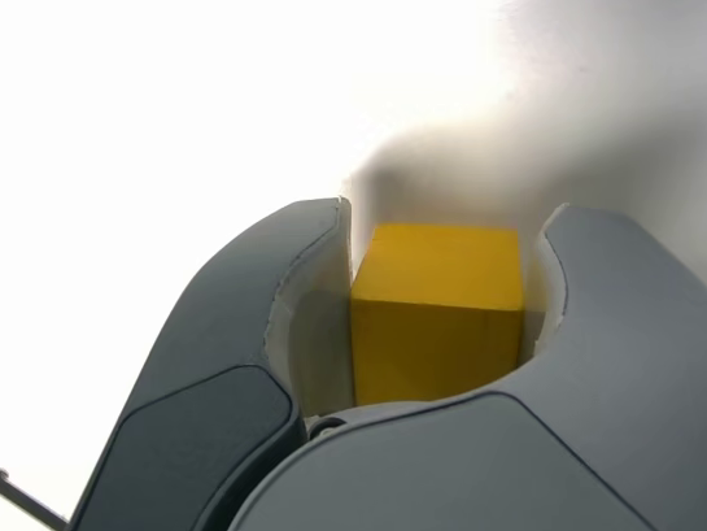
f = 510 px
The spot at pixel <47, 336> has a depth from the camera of 0.23 m.
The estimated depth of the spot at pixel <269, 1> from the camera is 0.14 m.
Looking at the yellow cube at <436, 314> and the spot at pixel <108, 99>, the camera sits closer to the yellow cube at <436, 314>.
